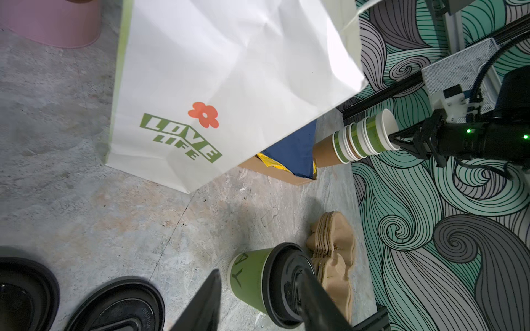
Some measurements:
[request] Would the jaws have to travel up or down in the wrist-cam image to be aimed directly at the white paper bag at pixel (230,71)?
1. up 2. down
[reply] 1
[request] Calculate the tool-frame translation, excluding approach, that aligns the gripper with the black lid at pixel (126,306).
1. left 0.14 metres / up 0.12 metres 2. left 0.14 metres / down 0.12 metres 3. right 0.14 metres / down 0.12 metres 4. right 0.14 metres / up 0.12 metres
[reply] 2
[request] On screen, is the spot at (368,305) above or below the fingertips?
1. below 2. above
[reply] 1
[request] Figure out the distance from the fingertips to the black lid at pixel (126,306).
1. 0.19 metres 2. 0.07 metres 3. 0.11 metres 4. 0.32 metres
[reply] 1
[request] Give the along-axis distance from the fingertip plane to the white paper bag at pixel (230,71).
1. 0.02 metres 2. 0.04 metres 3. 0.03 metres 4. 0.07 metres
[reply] 4
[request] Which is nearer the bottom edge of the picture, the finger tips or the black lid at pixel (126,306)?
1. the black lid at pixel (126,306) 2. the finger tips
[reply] 1
